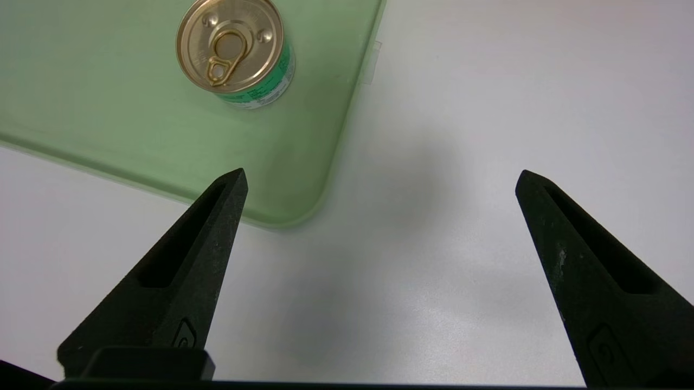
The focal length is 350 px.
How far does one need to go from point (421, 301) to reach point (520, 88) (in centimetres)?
15.0

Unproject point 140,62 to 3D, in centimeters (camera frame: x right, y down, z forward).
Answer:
(-15.0, -9.7, 24.9)

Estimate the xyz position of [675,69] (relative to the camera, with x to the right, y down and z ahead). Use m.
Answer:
(0.202, -0.080, 0.217)

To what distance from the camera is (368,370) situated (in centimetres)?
21.6

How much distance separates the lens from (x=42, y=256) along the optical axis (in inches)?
9.62

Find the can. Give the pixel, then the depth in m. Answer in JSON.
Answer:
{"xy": [233, 49], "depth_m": 0.206}

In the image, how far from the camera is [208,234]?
8.7 centimetres

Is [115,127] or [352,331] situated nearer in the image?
[352,331]

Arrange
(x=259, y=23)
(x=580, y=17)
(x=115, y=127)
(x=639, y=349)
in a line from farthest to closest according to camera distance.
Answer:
(x=115, y=127), (x=580, y=17), (x=259, y=23), (x=639, y=349)

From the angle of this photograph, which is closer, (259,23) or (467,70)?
(259,23)

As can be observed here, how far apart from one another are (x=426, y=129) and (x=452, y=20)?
0.08 meters

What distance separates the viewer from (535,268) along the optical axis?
0.21 m

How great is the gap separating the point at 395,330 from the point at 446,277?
0.04m

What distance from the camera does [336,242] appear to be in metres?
0.23

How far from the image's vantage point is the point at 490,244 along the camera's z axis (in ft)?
0.71

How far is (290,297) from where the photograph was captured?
0.738 ft

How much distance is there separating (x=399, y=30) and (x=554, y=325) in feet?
0.69

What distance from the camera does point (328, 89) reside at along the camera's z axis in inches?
9.22
